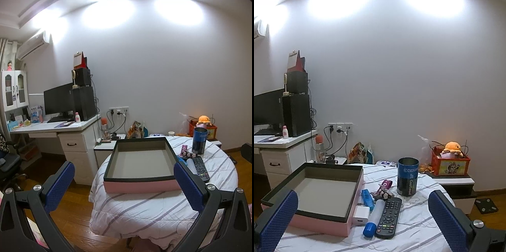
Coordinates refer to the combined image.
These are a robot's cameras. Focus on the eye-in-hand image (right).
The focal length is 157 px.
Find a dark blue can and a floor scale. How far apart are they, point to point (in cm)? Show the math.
Dark blue can: at (407, 180), depth ≈ 44.1 cm
Floor scale: at (487, 206), depth ≈ 117.4 cm
Offset across the image ≈ 130.9 cm
Depth offset = 117.4 − 44.1 = 73.3 cm
Straight-line distance = √(offset across the image² + depth offset²) = √(130.9² + 73.3²) = 150.0 cm
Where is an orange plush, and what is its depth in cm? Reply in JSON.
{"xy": [453, 147], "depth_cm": 116.9}
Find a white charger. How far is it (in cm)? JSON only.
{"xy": [361, 215], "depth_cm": 35.4}
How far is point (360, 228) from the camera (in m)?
0.331
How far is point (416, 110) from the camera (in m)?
1.304
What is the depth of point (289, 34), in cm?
131.2
